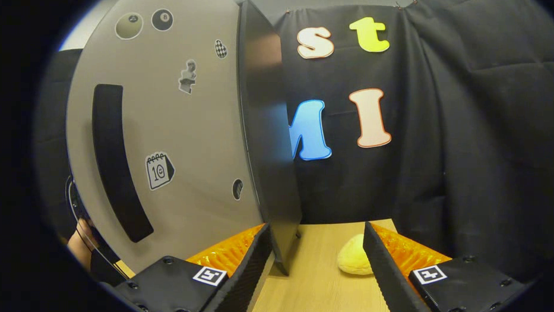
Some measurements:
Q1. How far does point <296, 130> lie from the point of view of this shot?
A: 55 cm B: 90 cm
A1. B

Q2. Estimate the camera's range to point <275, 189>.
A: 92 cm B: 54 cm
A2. B

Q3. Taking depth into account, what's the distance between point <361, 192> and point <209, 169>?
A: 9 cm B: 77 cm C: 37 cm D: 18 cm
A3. B

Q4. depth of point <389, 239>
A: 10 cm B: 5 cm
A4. A

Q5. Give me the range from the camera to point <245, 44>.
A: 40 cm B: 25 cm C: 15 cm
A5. A

